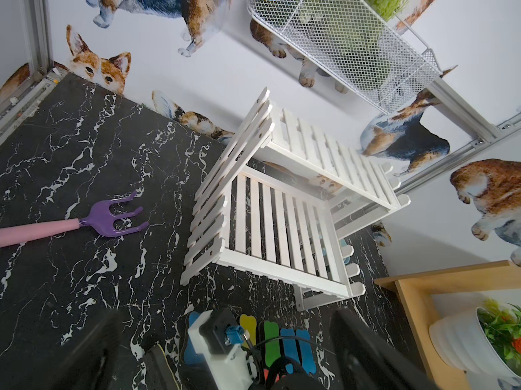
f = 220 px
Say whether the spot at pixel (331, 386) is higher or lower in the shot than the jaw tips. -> Lower
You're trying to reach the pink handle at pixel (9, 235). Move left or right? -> Left
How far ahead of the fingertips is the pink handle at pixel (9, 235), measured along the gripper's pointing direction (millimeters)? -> ~200 millimeters
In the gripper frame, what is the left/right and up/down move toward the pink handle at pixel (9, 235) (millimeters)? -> Left 315 millimeters, down 108 millimeters
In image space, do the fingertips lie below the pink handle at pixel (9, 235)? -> Yes
